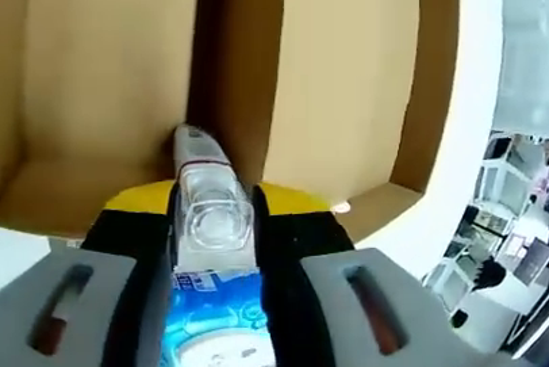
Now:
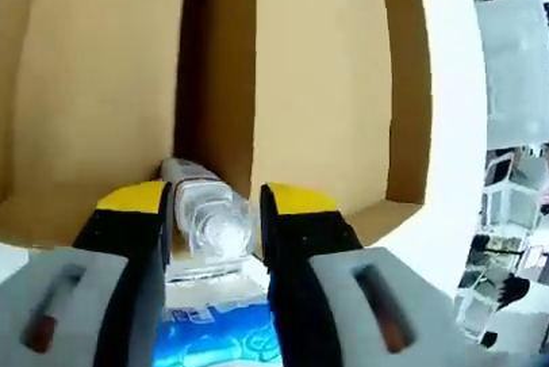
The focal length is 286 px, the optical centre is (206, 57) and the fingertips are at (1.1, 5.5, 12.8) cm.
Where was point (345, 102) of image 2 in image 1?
[371, 83]
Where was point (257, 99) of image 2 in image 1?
[279, 78]
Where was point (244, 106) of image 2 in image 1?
[264, 81]
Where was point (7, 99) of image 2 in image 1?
[15, 66]
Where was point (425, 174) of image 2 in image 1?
[432, 163]
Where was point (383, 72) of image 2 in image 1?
[408, 48]
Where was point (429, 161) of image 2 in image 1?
[438, 151]
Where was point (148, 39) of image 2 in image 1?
out of view
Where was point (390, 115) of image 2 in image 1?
[408, 96]
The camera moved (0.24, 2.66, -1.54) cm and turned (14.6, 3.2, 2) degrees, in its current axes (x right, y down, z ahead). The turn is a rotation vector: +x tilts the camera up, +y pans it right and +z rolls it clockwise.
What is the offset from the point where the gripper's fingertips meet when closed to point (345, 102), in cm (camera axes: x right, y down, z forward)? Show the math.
In image 1: (371, 83)
Lens distortion: large, but it mostly cancels out here
Without the rotation = (371, 83) rotated by (-14.6, -3.2, -2) degrees = (361, 152)
Disparity in y = 152 − 102 = 50 px
Pixels from centre = 152 − 57 = 95 px
Depth = (focal length × move down − pixels from centre × move ahead) / disparity = (286 × 2.66 − 95 × (-1.54)) / 50 = (760.76 − (-146.3)) / 50 = 907.06 / 50 = 18.1 cm
Right of the camera ≈ 9.7 cm
Down from the camera ≈ 3.1 cm
Offset = (right, down, depth) − fingertips = (9.7, 3.1, 18.1) − (1.1, 5.5, 12.8) = (8.6, -2.4, 5.3) cm
Would the fingertips close on that exact spot? no
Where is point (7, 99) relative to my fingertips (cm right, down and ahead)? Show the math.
In image 1: (15, 66)
Lens distortion: large, but it mostly cancels out here
Without the rotation = (15, 66) rotated by (-14.6, -3.2, -2) degrees = (-17, 151)
Disparity in y = 151 − 99 = 52 px
Pixels from centre = 151 − 57 = 94 px
Depth = (focal length × move down − pixels from centre × move ahead) / disparity = (286 × 2.66 − 94 × (-1.54)) / 52 = (760.76 − (-144.76)) / 52 = 905.52 / 52 = 17.4 cm
Right of the camera ≈ -14.9 cm
Down from the camera ≈ 3.1 cm
Offset = (right, down, depth) − fingertips = (-14.9, 3.1, 17.4) − (1.1, 5.5, 12.8) = (-16.0, -2.4, 4.6) cm
Would the fingertips close on that exact spot? no
